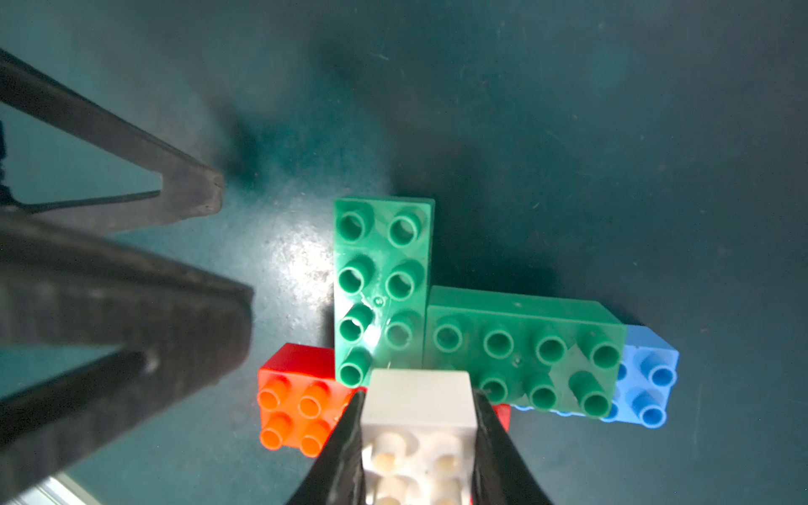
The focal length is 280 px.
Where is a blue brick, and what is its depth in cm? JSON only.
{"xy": [647, 380], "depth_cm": 10.5}
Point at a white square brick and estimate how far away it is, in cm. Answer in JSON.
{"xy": [419, 407], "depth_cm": 7.4}
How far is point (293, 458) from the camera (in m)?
0.170
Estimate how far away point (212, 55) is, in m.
0.130
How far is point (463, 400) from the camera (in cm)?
7.6
